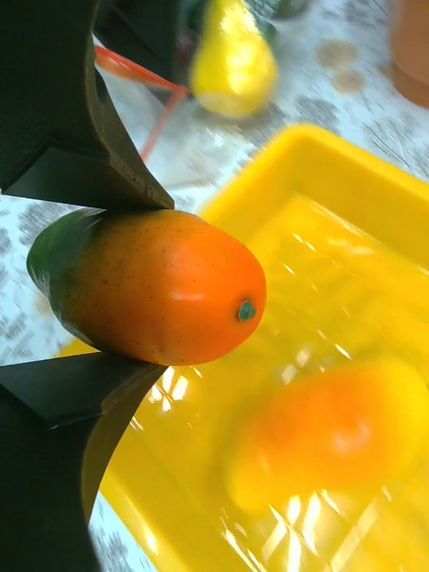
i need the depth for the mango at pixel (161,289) 98mm.
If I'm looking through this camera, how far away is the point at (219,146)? 323mm.
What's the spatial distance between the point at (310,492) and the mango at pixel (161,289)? 180mm.
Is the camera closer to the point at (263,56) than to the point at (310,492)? Nope.
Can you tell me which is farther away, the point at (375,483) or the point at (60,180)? The point at (375,483).
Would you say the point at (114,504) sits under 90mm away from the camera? Nope.
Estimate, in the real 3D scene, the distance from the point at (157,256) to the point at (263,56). 258mm.
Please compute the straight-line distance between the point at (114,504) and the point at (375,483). 148mm.
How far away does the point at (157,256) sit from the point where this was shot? 101mm.
